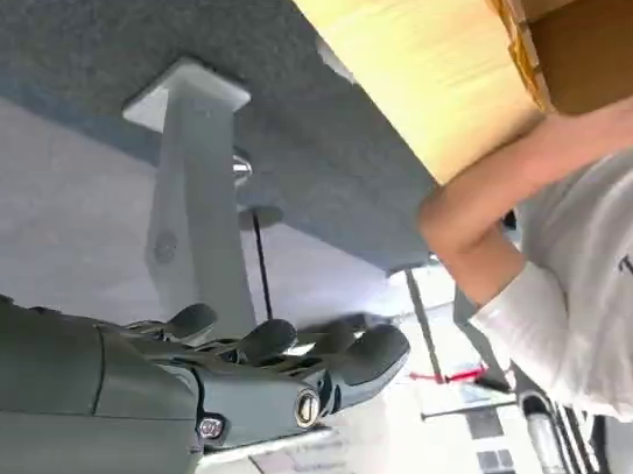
Next, the distance between the spot at pixel column 142, row 92 and the spot at pixel column 596, row 296. I need it in m. Just the number.
1.26

Using depth, how far is the spot at pixel column 15, row 139 from the spot at pixel column 534, row 182, in m? Just the number.
1.54

Distance of the spot at pixel column 142, row 92 from the lens, in m? Just the number.
1.44

